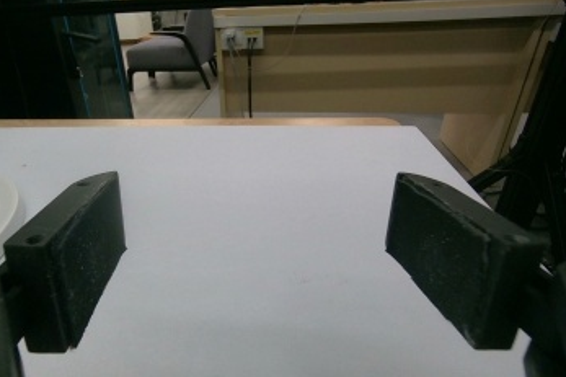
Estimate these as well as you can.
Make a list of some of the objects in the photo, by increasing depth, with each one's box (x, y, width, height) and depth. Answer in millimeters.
- power socket: [220, 28, 44, 23], 1395 mm
- gray armchair: [126, 10, 91, 81], 3075 mm

